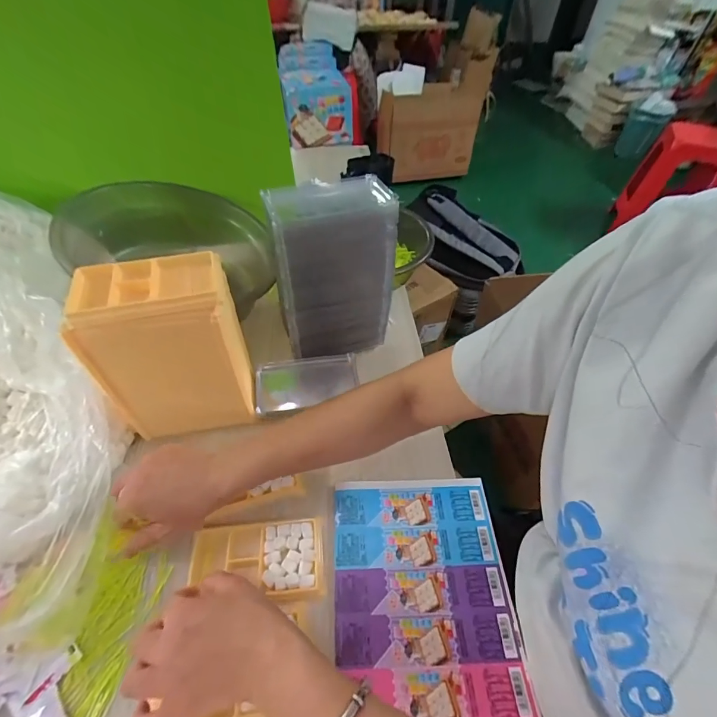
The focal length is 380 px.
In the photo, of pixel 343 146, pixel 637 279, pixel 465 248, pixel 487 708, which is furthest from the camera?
pixel 465 248

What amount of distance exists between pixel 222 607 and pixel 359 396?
0.214 metres

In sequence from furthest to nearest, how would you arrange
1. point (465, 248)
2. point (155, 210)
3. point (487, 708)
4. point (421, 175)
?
point (421, 175)
point (465, 248)
point (155, 210)
point (487, 708)

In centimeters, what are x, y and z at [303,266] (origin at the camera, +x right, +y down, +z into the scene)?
(-6.4, -10.7, 44.0)

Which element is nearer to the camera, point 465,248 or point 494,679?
point 494,679

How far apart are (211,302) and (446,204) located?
1339 mm

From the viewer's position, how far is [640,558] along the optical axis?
22.6 cm

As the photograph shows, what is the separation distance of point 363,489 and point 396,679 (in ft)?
0.560

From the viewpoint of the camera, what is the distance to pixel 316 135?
3.479ft

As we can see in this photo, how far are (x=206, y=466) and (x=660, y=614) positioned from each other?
1.182 feet

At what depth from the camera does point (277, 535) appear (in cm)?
40.3

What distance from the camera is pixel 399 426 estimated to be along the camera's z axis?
0.393m

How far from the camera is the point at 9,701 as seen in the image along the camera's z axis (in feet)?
1.065

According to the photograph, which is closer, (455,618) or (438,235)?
(455,618)

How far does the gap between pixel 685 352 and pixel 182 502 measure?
400 millimetres

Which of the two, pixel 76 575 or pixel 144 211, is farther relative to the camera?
pixel 144 211

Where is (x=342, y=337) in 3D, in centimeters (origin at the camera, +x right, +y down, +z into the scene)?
(-2.2, -2.9, 54.2)

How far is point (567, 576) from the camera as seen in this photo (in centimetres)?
25.7

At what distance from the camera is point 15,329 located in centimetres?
50.0

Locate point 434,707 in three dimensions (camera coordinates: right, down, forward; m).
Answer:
(0.065, 0.298, 0.325)

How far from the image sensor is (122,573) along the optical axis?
15.26 inches

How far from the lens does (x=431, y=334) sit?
4.206ft

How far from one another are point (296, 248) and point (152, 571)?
36.9 centimetres
